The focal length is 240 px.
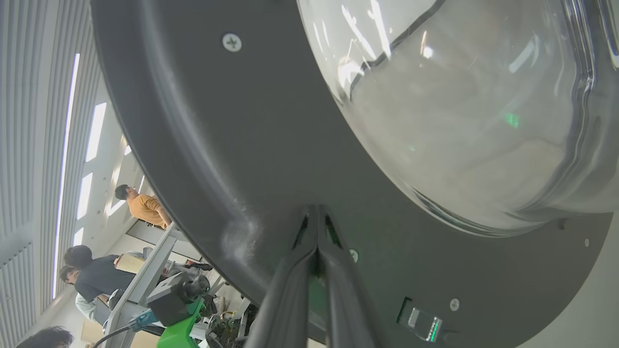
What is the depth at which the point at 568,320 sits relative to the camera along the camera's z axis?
364 millimetres

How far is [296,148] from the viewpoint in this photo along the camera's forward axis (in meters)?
0.114

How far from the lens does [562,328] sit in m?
0.364
